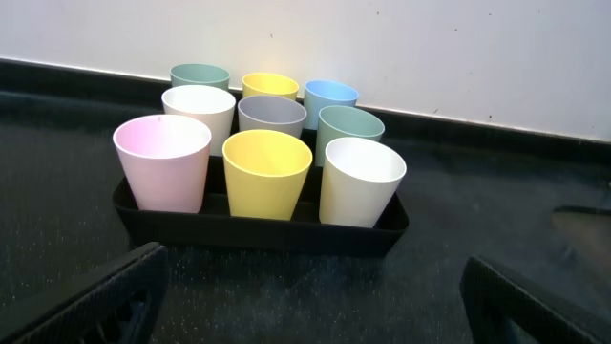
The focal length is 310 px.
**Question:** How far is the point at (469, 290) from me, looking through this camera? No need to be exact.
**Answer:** ~9 cm

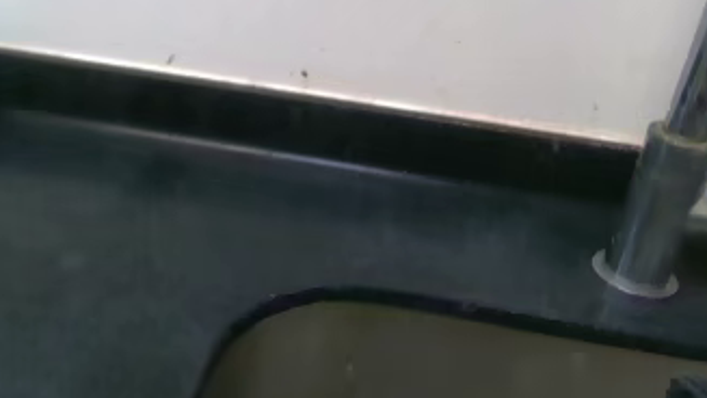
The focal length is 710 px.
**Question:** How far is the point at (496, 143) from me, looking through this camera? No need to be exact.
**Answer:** ~50 cm

